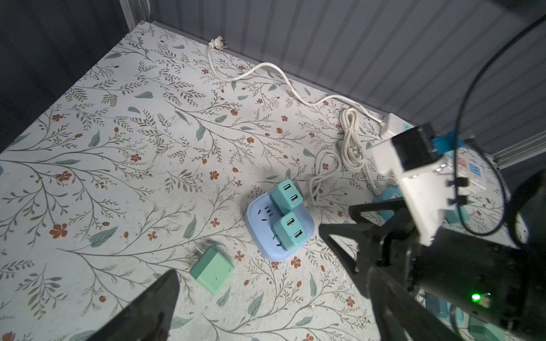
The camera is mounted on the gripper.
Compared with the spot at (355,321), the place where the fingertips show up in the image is higher.
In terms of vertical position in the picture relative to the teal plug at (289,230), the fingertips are further down.
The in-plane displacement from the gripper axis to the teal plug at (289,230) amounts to 2.4 centimetres to the right and 9.6 centimetres down.
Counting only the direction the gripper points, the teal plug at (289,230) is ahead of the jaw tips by 13.6 centimetres.
